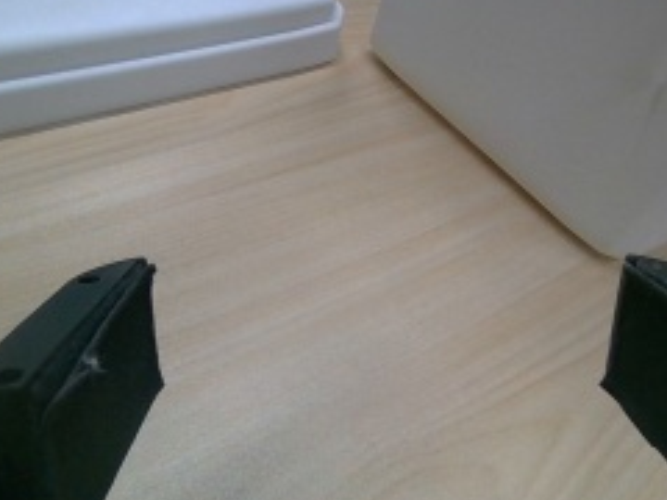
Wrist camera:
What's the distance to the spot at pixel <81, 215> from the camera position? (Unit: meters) Maybe 0.236 m.
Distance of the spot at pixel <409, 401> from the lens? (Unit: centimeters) Close to 21.2 cm.
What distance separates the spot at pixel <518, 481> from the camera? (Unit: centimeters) Estimated at 20.1 cm.
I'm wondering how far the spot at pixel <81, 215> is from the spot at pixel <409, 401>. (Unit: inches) It's about 5.7 in.
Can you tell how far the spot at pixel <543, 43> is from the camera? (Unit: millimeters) Its depth is about 259 mm.
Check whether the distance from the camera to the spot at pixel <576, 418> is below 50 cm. yes
